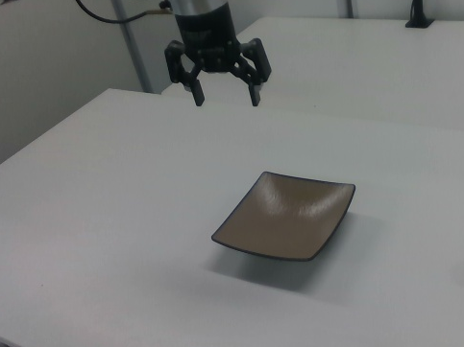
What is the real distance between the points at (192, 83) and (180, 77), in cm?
2.1
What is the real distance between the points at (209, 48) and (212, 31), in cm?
2.6
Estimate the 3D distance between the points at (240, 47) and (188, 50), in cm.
7.7
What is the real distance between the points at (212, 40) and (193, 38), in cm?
2.6
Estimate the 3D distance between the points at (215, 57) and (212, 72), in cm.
2.9
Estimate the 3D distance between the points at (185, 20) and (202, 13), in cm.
2.5
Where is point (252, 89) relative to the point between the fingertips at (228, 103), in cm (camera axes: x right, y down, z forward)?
4.0, -1.7, -4.0
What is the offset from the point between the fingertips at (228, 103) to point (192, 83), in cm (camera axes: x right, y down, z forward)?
-5.0, -2.7, -2.5
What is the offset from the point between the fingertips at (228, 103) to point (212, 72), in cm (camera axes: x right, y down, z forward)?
-1.7, -4.2, -4.5
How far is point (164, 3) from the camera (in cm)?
76.2
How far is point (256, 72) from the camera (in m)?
0.83
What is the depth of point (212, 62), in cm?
83.8
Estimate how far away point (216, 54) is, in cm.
82.7
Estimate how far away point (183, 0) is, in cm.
74.4
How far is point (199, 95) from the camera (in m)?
0.89
